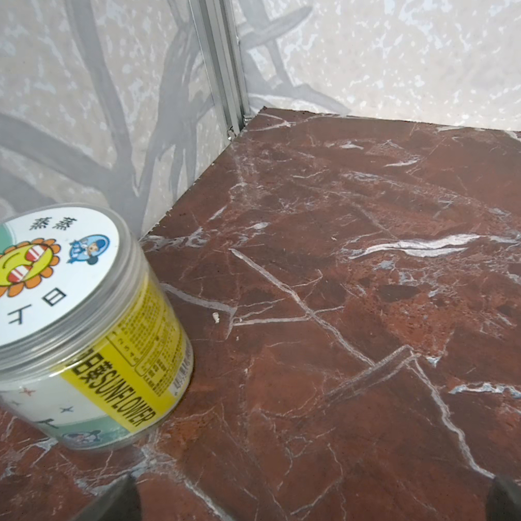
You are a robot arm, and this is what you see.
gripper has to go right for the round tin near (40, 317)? no
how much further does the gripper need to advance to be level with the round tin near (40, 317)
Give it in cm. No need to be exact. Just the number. 5
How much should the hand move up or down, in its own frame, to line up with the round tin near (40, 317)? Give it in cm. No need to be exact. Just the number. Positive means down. -3
